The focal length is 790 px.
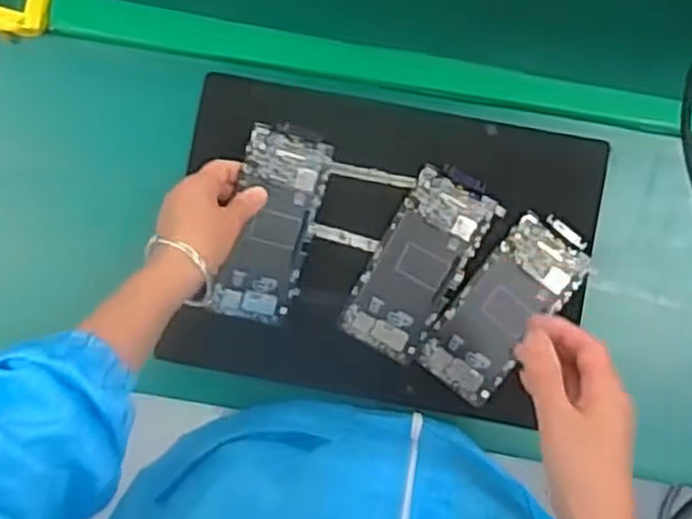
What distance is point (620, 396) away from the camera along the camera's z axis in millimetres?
485

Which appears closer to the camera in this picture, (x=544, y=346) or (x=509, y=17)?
(x=544, y=346)

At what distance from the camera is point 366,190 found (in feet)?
2.18

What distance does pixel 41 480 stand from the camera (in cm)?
40.9

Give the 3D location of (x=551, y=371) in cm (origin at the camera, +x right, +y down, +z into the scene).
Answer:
(12.4, 6.8, 48.4)

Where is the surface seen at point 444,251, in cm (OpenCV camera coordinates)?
(8.3, -0.7, 66.5)

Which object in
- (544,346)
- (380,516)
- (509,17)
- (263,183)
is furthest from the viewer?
(509,17)

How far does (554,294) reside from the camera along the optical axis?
0.66m

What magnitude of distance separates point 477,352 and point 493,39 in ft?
1.01

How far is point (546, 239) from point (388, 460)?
265mm

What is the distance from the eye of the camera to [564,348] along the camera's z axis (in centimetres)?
51.1

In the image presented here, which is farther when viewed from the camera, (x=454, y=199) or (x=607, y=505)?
(x=454, y=199)

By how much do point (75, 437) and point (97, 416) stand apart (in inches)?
0.65

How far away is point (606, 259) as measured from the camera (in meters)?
0.71

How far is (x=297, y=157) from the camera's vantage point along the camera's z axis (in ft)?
2.12

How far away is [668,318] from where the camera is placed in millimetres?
690

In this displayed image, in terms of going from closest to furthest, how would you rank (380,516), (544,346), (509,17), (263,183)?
(380,516), (544,346), (263,183), (509,17)

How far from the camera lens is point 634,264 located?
0.70 metres

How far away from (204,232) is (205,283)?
0.04 metres

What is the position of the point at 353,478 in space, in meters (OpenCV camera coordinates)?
(0.005, 0.127, 0.460)

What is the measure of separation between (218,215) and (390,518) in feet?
0.84

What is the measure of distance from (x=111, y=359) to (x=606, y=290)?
0.45 meters

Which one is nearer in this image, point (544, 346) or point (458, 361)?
point (544, 346)
